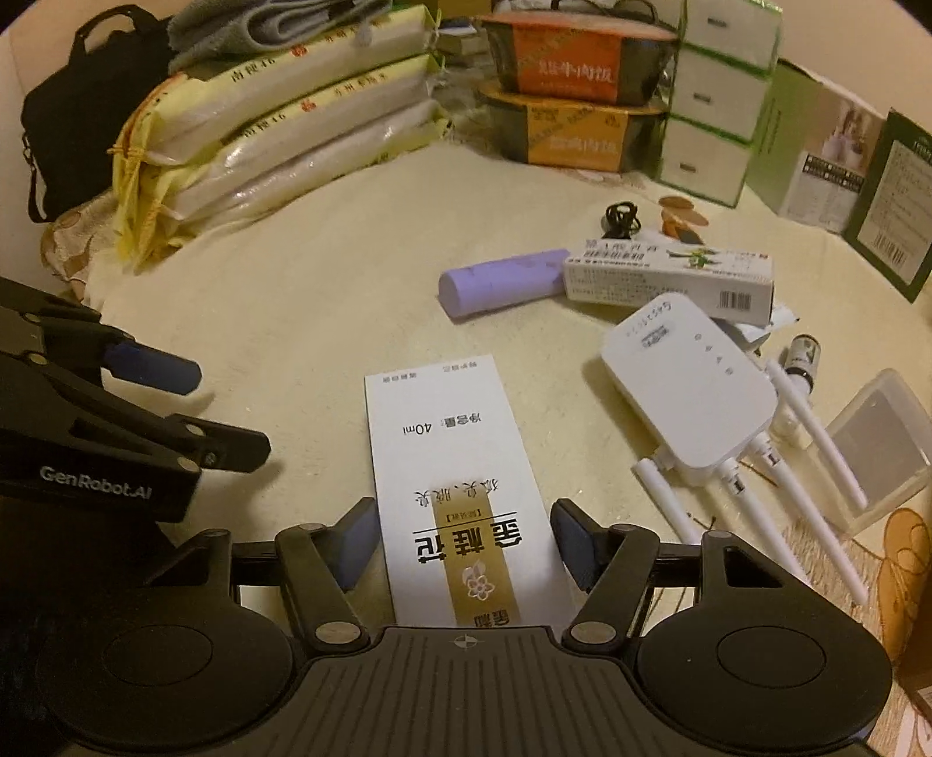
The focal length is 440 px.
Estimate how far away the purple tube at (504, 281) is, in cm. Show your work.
True span: about 2.8 cm
Opposite edges: (500, 260), (510, 305)
Span in pixels = sqrt((510 - 500)^2 + (305 - 260)^2) = 46 px
Distance from the camera = focal length * true span / span in pixels = 440 * 2.8 / 46 = 26.8 cm
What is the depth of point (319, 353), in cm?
24.8
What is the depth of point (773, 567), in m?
0.07
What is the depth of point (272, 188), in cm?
36.7
